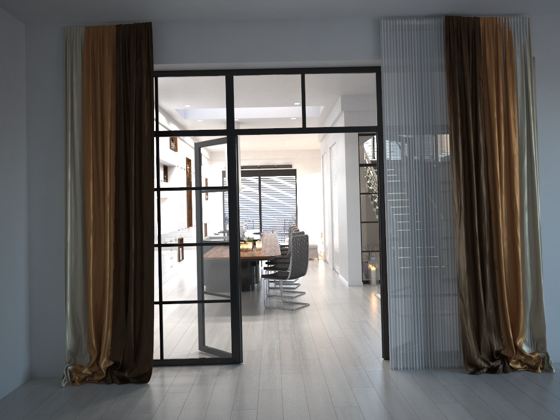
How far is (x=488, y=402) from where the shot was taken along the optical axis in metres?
3.59

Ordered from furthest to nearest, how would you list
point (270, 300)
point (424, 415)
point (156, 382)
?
point (270, 300) → point (156, 382) → point (424, 415)

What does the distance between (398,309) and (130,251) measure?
2.34 m

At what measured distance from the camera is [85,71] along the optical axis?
4281mm

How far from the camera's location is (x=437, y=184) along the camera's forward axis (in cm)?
436

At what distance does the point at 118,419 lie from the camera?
345cm

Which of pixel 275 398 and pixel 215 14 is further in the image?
pixel 215 14

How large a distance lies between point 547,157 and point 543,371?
6.01 ft

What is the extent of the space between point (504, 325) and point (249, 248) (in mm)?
3815

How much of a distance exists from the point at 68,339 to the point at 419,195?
323 cm

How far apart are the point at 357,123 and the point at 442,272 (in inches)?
60.1

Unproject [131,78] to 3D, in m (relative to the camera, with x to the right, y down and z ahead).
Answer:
(-1.27, -1.12, 4.22)

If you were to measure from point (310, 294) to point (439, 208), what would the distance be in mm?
4073

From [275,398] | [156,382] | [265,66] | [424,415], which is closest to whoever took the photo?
[424,415]

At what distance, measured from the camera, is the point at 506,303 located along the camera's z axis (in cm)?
421

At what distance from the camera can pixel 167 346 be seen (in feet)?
15.0

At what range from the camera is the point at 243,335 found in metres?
5.57

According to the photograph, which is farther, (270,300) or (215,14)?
(270,300)

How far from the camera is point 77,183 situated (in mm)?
4265

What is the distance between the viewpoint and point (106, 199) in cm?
421

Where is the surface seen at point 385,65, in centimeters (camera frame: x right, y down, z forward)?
(93, -126, 433)

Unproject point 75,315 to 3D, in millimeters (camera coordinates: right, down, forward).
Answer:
(-1746, 897, 4278)
